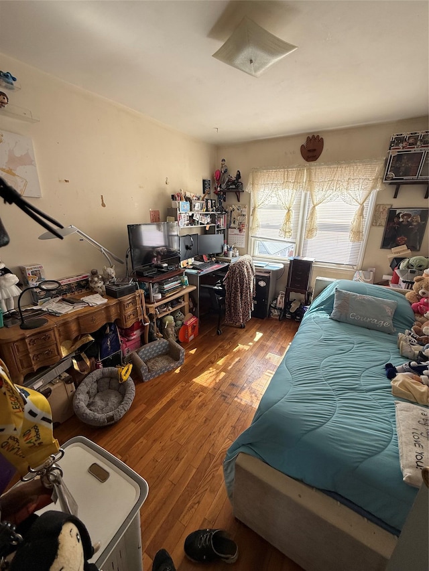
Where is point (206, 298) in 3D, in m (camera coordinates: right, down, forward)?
(-0.12, 0.20, 3.51)

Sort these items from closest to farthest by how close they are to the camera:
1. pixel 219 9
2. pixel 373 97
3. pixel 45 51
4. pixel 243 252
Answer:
1. pixel 219 9
2. pixel 45 51
3. pixel 373 97
4. pixel 243 252

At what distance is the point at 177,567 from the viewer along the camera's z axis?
1.05 metres

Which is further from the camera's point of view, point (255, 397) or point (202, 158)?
point (202, 158)

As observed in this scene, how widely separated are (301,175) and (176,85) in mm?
1973

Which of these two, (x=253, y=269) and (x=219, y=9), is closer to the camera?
(x=219, y=9)

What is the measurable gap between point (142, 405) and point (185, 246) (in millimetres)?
1949

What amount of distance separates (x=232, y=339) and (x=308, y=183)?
230cm

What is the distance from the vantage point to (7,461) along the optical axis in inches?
17.4

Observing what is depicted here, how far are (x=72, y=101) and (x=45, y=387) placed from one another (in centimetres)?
224

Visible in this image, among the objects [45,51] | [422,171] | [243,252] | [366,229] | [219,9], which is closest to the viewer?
[219,9]

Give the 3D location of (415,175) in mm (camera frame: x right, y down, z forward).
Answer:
(2165, -1182, 2486)

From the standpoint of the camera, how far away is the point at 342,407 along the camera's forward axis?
1197mm

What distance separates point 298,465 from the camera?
3.28 feet

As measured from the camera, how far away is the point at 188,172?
3.18 m

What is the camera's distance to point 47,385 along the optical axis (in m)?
1.63

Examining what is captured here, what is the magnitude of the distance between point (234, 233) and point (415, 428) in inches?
128

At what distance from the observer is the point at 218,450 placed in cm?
157

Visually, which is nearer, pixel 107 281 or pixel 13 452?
pixel 13 452

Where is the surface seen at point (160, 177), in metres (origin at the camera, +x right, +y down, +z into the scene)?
(-0.65, -1.29, 2.78)

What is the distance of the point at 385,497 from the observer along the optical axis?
851mm

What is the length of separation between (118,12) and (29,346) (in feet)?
6.36

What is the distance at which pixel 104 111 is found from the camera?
210 cm
